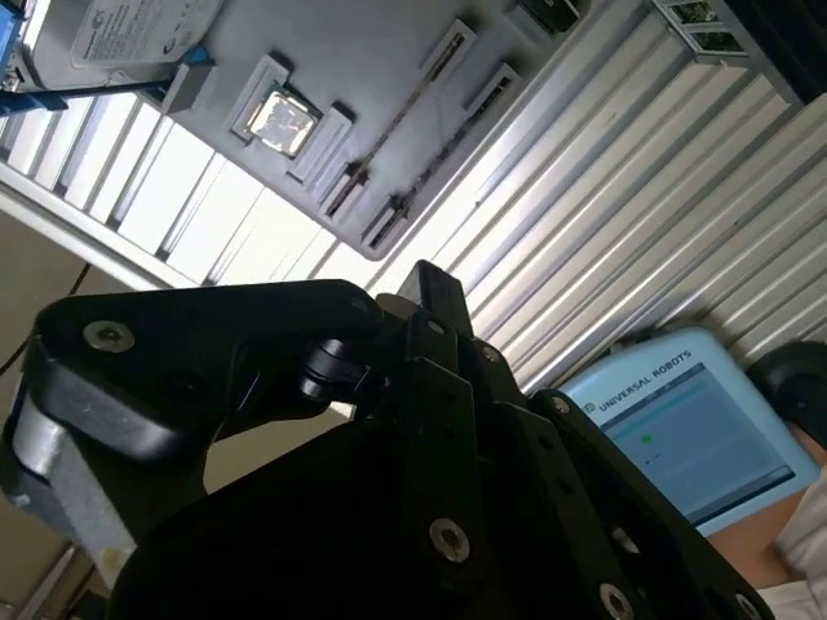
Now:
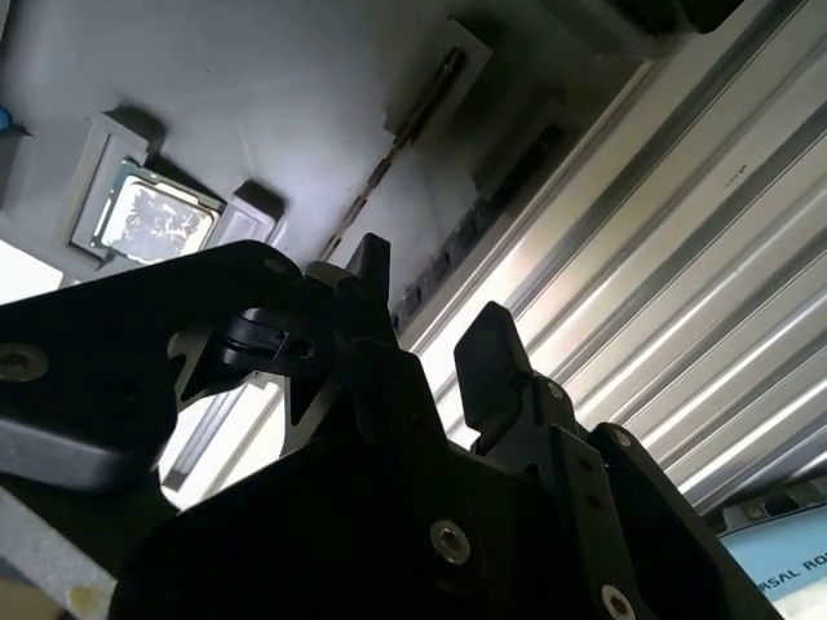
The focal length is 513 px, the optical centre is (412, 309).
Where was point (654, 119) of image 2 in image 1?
[565, 81]
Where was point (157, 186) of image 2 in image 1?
[287, 98]
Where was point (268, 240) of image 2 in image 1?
[344, 137]
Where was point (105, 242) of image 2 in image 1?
[252, 129]
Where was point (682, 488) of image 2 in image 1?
[587, 331]
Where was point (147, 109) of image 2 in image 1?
[286, 55]
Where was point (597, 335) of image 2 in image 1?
[533, 215]
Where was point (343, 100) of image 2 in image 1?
[395, 57]
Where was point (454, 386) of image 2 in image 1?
[444, 246]
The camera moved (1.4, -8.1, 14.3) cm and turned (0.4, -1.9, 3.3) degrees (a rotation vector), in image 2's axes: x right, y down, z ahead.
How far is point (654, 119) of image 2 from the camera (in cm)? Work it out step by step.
In image 1: (565, 81)
Lens distortion: small
Without the rotation = (565, 81) rotated by (-0.4, 1.9, -3.3) degrees = (570, 74)
Parallax in x = 570 − 654 = -84 px
Pixels from centre = 570 − 412 = 158 px
Depth = (focal length × move right − pixels from centre × move ahead) ÷ parallax = (513 × 1.4 − 158 × 14.3) ÷ (-84) = (718.2 − 2259.4) ÷ (-84) = -1541.2 ÷ (-84) = 18.3 cm
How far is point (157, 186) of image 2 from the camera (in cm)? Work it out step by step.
In image 1: (287, 98)
Lens distortion: small
Without the rotation = (287, 98) rotated by (-0.4, 1.9, -3.3) degrees = (294, 111)
Parallax in x = 294 − 157 = 137 px
Pixels from centre = 294 − 412 = -118 px
Depth = (focal length × move right − pixels from centre × move ahead) ÷ parallax = (513 × 1.4 − (-118) × 14.3) ÷ 137 = (718.2 − (-1687.4)) ÷ 137 = 2405.6 ÷ 137 = 17.6 cm
